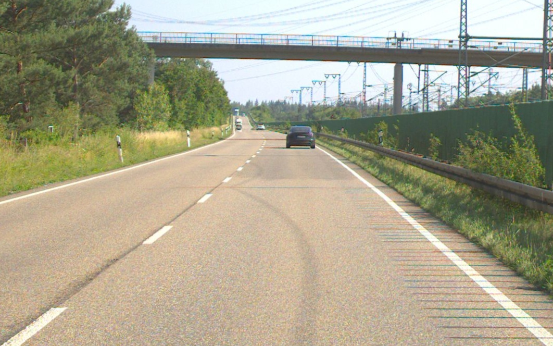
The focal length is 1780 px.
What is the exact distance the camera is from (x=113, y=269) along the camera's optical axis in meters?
18.7

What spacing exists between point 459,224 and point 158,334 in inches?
577

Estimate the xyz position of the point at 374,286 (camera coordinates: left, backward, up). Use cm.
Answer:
(-94, -1707, -107)

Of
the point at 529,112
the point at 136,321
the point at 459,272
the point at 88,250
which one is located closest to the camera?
the point at 136,321

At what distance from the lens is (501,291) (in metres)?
16.6

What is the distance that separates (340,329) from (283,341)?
100 centimetres

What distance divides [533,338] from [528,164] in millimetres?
14872

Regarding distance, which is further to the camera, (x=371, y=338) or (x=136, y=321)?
(x=136, y=321)

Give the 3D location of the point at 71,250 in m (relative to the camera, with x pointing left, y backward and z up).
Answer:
(2.48, -21.67, -0.93)

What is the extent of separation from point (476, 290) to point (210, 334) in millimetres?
4354

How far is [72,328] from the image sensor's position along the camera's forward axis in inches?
524

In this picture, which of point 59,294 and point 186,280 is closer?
point 59,294

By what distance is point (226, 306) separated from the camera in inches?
594

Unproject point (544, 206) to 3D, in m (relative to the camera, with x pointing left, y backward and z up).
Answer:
(-3.77, -24.98, -0.47)

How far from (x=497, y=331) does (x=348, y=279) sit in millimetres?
4454

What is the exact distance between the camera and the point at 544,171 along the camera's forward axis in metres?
25.8

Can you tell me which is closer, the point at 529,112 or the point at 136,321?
the point at 136,321

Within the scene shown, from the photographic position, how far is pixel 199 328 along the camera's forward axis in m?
13.5

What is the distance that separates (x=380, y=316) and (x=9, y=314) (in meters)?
2.98

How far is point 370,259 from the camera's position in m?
20.1

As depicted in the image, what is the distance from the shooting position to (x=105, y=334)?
12940 mm

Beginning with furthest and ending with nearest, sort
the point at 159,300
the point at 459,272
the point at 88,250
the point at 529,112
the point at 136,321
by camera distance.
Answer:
the point at 529,112 → the point at 88,250 → the point at 459,272 → the point at 159,300 → the point at 136,321

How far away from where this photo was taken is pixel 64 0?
260 ft
